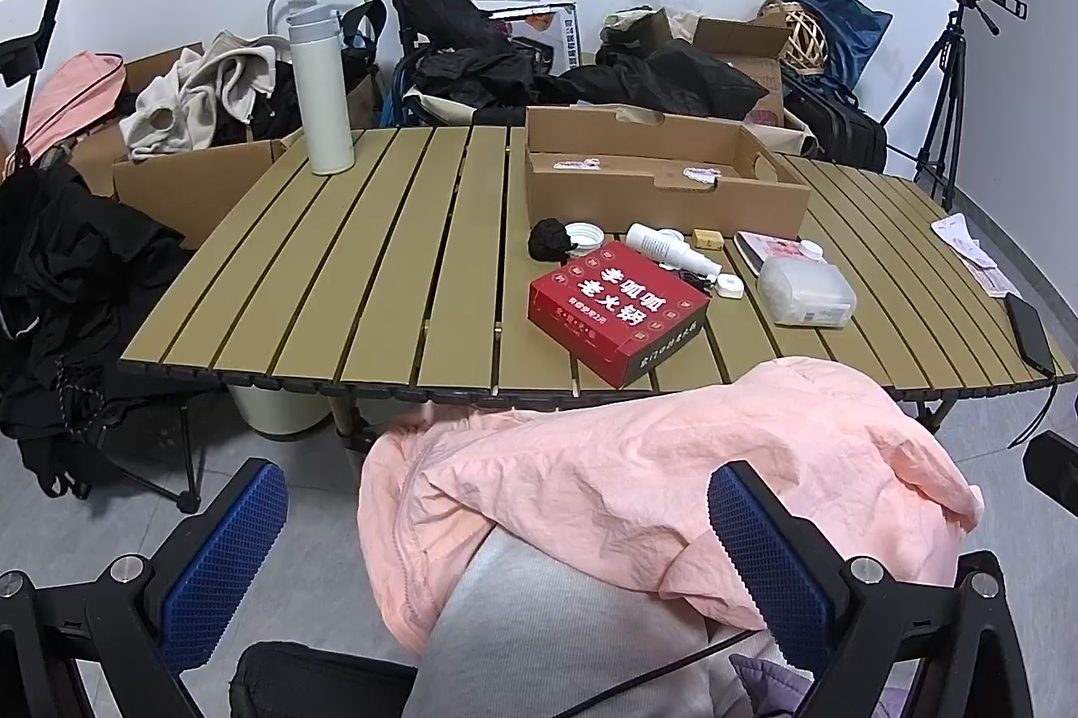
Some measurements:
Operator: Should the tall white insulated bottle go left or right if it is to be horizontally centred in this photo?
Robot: Right.
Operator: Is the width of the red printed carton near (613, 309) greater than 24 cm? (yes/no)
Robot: No.
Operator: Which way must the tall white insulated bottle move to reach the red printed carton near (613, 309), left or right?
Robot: Right.
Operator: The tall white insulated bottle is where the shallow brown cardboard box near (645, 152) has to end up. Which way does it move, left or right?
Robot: Left.
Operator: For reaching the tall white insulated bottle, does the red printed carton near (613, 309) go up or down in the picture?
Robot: Up.
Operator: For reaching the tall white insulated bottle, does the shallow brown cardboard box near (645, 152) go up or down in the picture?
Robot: Up.
